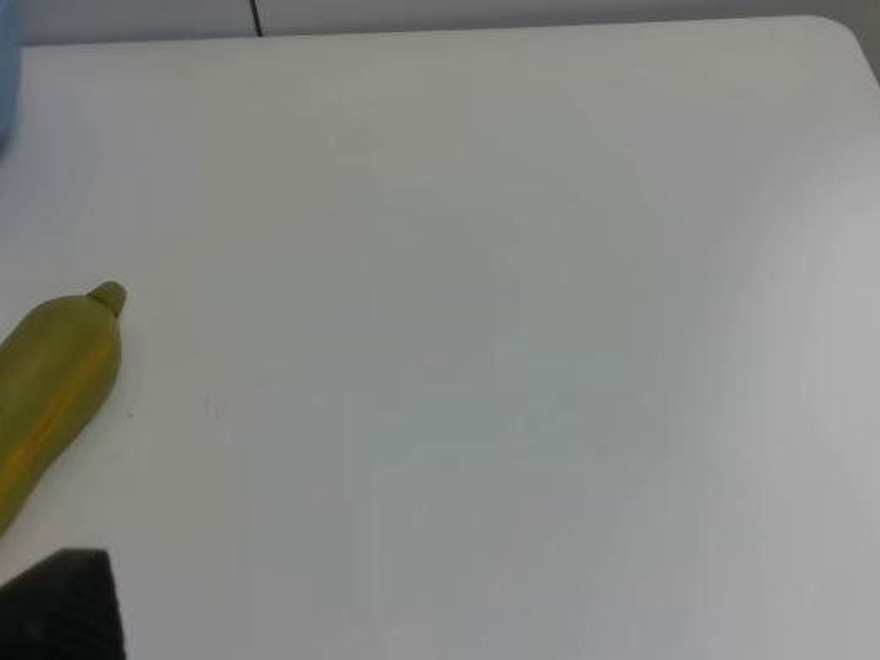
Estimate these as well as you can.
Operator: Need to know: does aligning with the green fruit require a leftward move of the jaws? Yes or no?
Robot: Yes.
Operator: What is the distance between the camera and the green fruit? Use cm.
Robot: 45.8 cm.
